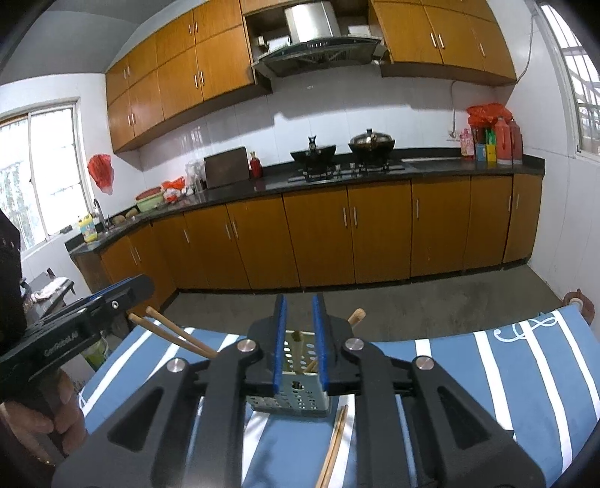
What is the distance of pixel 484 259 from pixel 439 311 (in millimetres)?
576

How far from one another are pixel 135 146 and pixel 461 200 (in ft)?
9.453

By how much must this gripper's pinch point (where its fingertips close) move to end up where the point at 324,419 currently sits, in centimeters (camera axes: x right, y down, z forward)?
(3.7, 22.7, 14.5)

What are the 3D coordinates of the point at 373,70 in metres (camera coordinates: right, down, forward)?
(0.579, -1.357, 1.352)

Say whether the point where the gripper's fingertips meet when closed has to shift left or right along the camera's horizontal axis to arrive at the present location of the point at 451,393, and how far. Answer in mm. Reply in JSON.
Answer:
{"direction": "right", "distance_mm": 46}

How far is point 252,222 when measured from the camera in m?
1.447

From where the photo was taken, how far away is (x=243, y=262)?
1.596m

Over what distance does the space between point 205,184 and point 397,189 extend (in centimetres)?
162.8

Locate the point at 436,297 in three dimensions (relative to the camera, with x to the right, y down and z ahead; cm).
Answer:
(88.8, 34.0, 127.6)

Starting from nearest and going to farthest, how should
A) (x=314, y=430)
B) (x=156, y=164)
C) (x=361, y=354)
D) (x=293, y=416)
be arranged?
1. (x=361, y=354)
2. (x=314, y=430)
3. (x=293, y=416)
4. (x=156, y=164)

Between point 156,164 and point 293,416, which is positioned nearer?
point 293,416

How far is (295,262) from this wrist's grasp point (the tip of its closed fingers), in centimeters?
140.1

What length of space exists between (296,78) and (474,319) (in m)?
2.100

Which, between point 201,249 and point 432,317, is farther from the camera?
point 201,249

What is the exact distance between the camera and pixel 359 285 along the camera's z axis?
1585 mm

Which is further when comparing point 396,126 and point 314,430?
point 396,126

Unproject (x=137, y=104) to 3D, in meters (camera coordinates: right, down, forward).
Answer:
(-1.443, -1.242, 1.379)

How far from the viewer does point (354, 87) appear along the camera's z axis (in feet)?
4.742

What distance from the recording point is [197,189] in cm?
191.9

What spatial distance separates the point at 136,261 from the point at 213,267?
0.629 m

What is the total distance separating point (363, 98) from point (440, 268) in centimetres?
138.0

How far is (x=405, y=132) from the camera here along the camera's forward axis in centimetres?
151.7

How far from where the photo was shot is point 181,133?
182.4 cm

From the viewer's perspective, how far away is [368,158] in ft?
4.543

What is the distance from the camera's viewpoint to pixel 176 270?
69.50 inches

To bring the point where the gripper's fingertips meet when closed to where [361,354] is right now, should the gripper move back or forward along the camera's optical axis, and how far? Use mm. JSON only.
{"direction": "back", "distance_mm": 58}

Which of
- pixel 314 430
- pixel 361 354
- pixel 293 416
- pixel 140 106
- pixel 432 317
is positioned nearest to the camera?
pixel 361 354
